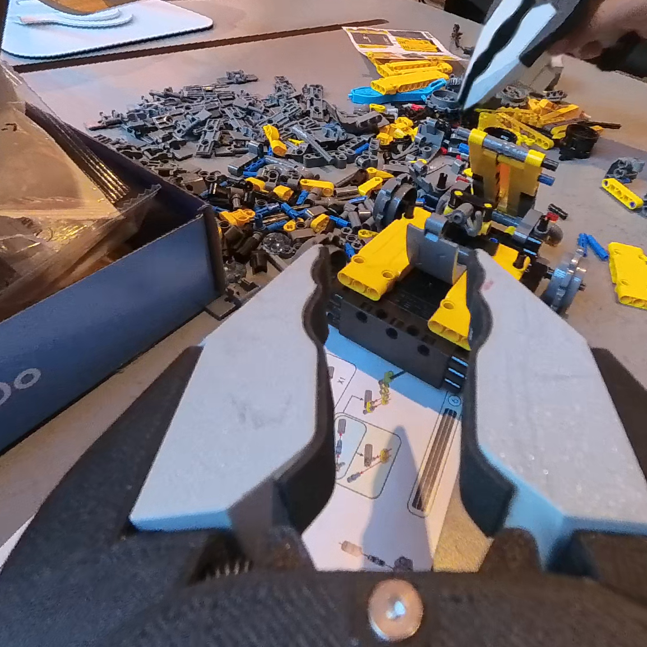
Input: Is the point at (33, 145) more remote from the camera than the point at (401, 630)? Return a boolean.
Output: True
Input: Distance of the point at (568, 190) relative to the instruction sheet seen at (386, 449)? Roughly is fine.
Output: 281 millimetres
Input: What's the camera's distance to the blue box seen at (37, 345)? Roughly is fine.
Output: 179 millimetres
Input: distance from camera to the point at (137, 474)? Roughly is fine.
Output: 76 millimetres
Input: Tell me the distance from the viewpoint to the instruction sheet seen at (386, 449). Roughly is fine.
Output: 191 millimetres
